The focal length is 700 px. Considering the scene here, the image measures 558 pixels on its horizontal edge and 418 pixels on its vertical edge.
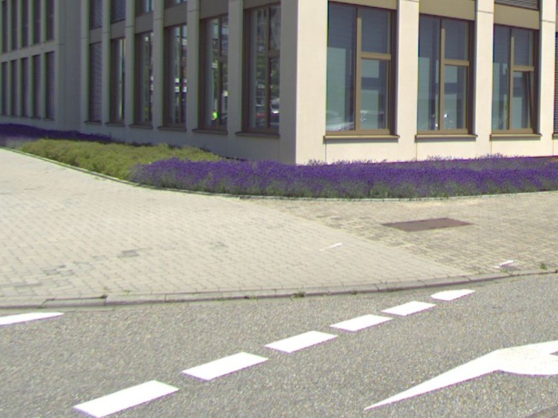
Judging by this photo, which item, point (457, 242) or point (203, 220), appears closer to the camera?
point (457, 242)

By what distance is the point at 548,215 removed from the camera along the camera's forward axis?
1080 cm

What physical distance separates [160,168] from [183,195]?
101 centimetres

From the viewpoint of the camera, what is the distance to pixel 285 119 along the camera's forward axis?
15.8 metres

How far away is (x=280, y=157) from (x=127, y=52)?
35.6ft

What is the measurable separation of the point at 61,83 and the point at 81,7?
488 cm

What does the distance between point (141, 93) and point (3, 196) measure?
514 inches

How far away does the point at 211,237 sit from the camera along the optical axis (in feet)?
29.9

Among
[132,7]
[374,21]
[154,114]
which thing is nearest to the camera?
[374,21]

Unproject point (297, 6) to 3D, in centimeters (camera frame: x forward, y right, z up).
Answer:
(1516, 38, 424)

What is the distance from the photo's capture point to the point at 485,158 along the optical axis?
17507 mm

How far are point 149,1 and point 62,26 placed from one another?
35.8 feet

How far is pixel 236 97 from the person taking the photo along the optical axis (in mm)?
17858

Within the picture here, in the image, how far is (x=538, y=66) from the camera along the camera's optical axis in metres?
19.3

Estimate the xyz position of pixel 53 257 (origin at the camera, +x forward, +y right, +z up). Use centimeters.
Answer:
(815, -234, -47)

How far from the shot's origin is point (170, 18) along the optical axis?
71.2ft

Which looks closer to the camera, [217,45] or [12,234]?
[12,234]

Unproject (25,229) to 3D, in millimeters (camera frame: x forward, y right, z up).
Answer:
(9751, -3137, -211)

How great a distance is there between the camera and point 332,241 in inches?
348

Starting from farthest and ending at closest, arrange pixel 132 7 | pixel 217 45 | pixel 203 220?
pixel 132 7, pixel 217 45, pixel 203 220

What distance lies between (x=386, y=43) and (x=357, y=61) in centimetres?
126

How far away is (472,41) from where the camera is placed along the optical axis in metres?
18.0
